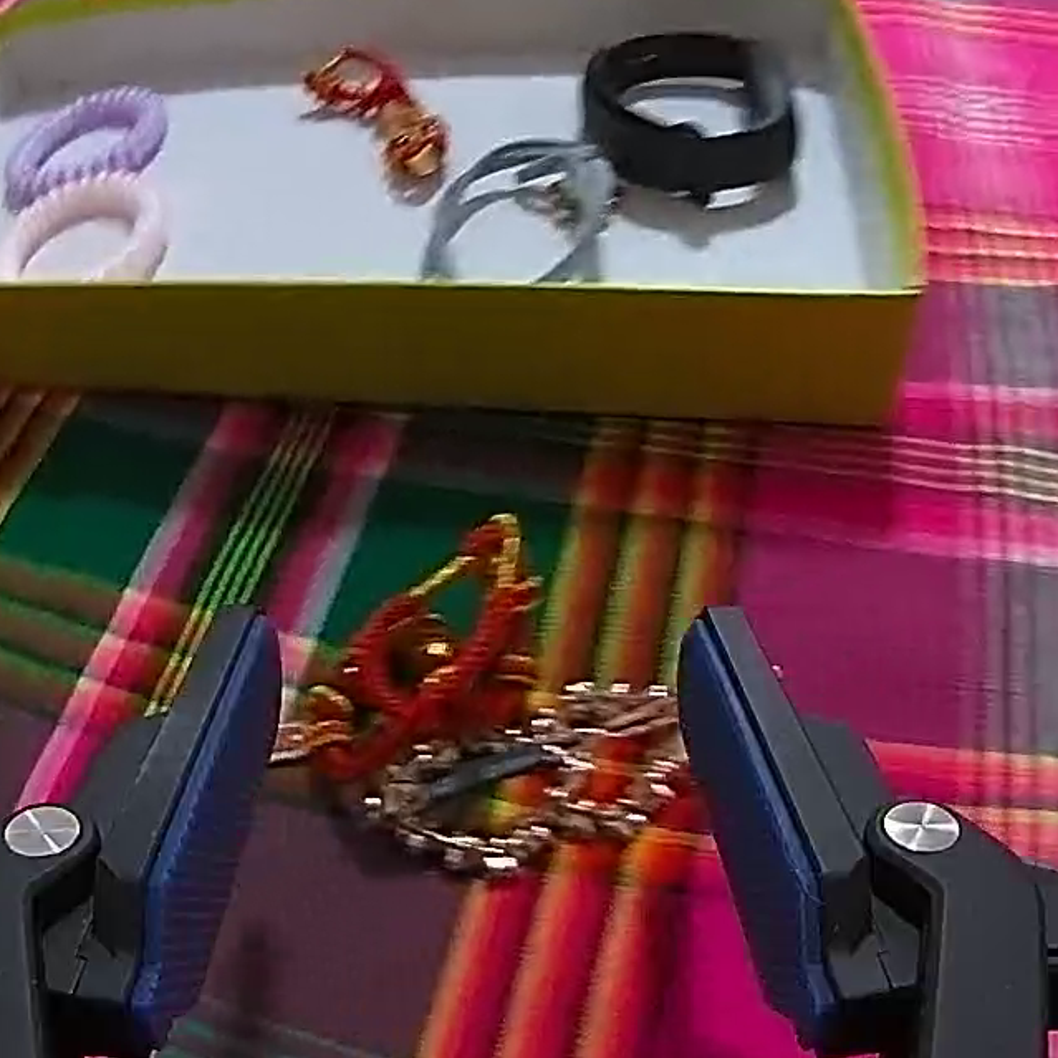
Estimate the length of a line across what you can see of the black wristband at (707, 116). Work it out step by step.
Actual size ≈ 5.0 cm
Edge pixels: (583, 116), (795, 116)
Size in the image = 795 - 583 = 212 px
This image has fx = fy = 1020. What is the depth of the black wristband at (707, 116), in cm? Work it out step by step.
Depth = focal length · actual size / size in the image = 1020 · 5.0 / 212 = 24.1 cm
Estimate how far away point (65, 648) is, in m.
0.170
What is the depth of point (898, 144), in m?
0.189
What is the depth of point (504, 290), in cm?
17.2
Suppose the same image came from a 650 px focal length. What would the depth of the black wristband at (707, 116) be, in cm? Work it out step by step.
Depth = focal length · actual size / size in the image = 650 · 5.0 / 212 = 15.3 cm
